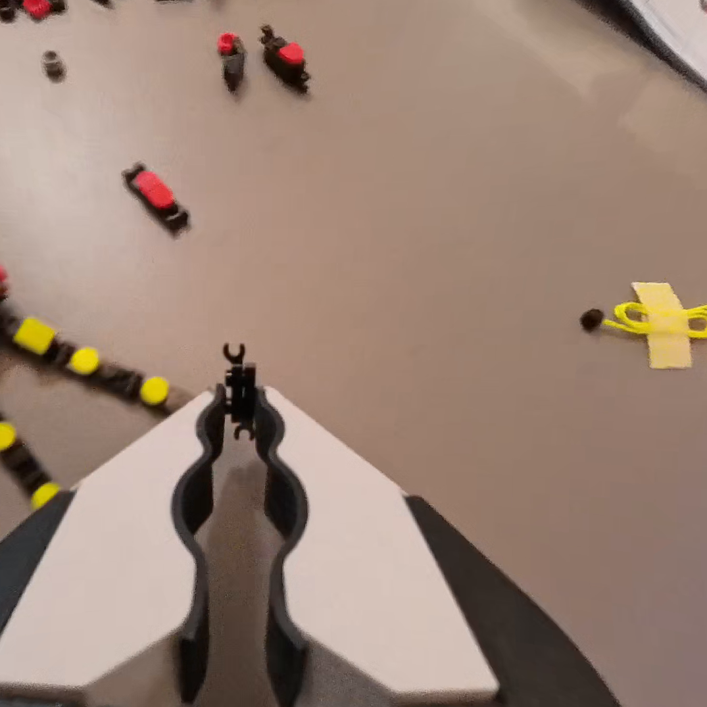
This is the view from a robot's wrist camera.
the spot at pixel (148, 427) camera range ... 15.9cm
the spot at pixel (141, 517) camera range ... 8.0cm
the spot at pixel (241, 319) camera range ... 18.4cm
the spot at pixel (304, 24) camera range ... 24.5cm
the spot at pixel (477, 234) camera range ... 22.5cm
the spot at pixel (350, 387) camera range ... 18.5cm
